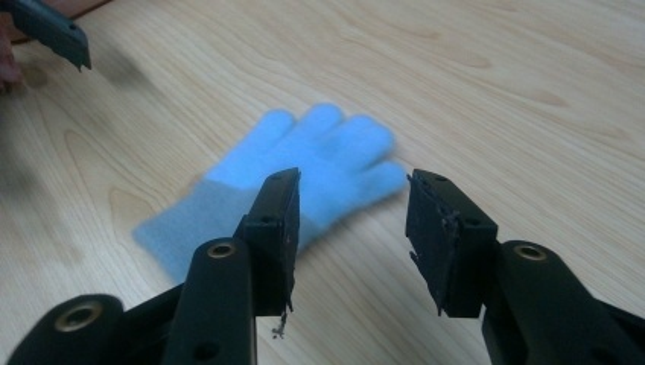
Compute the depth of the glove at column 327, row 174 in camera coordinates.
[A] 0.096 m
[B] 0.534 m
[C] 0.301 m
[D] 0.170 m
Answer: [D] 0.170 m
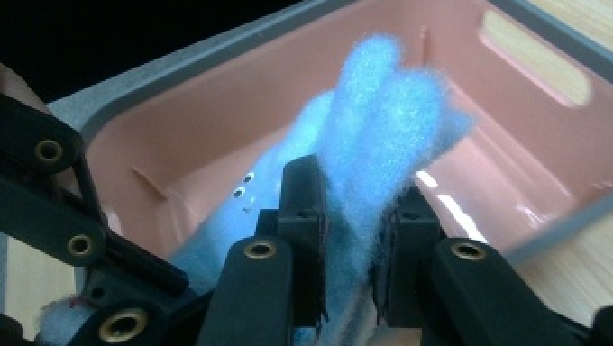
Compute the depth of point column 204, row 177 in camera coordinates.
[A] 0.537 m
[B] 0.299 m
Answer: [B] 0.299 m
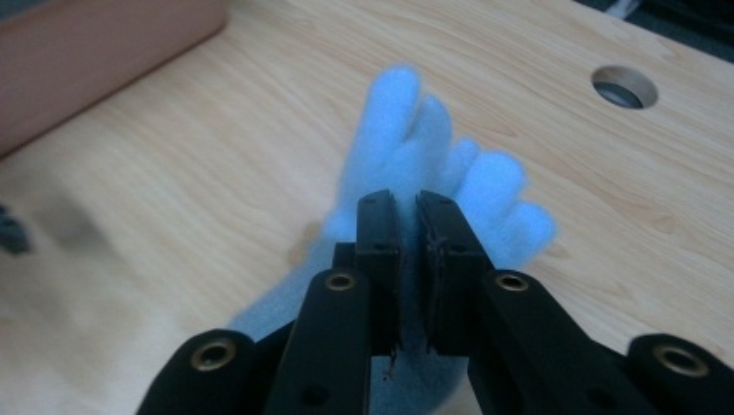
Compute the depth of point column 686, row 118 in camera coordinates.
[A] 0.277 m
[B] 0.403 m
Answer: [A] 0.277 m
